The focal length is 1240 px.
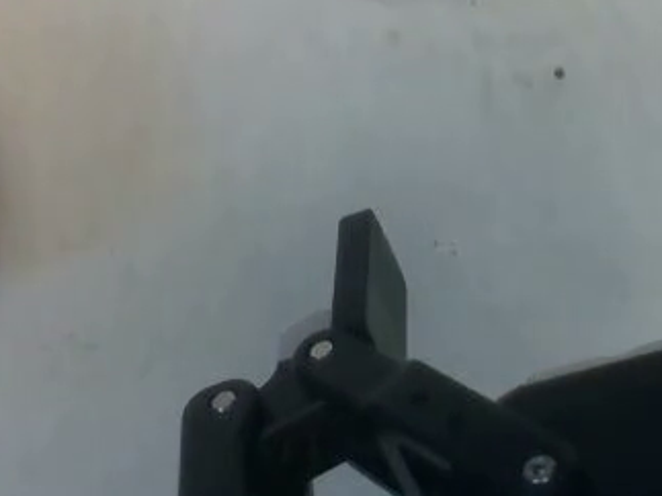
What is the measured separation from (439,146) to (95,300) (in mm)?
116

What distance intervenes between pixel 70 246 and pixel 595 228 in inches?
6.19

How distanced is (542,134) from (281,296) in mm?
94

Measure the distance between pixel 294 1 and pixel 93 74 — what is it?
2.36 inches

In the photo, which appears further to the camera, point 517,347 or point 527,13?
point 517,347

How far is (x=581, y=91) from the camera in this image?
0.355 metres

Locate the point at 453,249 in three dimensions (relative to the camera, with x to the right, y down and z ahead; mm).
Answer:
(37, 0, 377)

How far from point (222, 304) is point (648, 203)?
133mm

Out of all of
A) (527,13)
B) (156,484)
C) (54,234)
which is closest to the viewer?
(527,13)

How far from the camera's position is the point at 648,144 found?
14.20 inches

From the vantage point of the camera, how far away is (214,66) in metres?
0.357

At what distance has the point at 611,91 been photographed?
355mm

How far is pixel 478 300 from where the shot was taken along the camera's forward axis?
384 millimetres

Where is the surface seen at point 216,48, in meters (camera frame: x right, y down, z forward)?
(-0.031, -0.055, 0.355)

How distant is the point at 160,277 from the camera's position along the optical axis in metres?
0.386

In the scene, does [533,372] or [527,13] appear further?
[533,372]

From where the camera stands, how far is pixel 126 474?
1.369 feet

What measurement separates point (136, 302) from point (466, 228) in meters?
0.104

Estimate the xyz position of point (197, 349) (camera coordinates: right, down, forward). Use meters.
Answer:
(-0.042, 0.032, 0.396)

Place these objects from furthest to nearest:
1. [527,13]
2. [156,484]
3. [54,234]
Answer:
[156,484] > [54,234] > [527,13]

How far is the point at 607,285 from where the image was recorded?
38.0 cm

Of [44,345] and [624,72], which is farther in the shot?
[44,345]

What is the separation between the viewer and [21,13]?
0.353m
